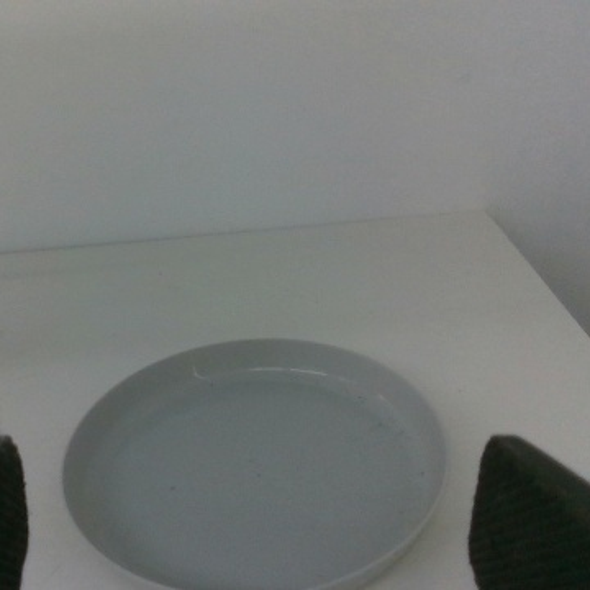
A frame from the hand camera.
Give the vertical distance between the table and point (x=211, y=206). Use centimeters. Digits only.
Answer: 2.3
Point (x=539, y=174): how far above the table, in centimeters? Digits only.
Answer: 3.1
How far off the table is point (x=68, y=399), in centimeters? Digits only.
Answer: 0.0
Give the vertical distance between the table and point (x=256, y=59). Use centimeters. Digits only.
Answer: 14.3
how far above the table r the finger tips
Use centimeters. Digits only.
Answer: 17.2
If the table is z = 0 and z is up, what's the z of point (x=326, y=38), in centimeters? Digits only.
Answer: 15.4
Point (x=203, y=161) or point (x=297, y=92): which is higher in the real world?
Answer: point (x=297, y=92)
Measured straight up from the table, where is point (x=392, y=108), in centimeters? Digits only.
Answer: 9.6
